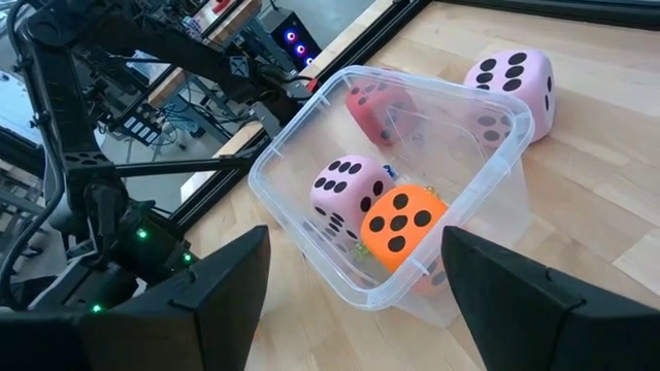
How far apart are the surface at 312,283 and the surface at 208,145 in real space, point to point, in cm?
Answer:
Around 259.6 centimetres
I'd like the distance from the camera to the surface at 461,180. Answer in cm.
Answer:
Around 40.0 centimetres
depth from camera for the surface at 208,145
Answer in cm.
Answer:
Around 280.7 centimetres
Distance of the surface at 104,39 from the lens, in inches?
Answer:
Around 16.1 inches
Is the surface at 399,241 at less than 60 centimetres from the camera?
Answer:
Yes
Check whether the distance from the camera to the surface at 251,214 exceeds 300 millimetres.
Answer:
Yes
